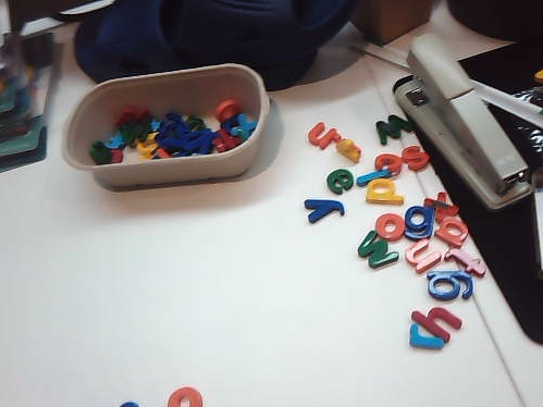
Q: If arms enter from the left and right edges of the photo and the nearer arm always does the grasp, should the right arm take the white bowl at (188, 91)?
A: no
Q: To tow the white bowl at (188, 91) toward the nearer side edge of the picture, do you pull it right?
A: no
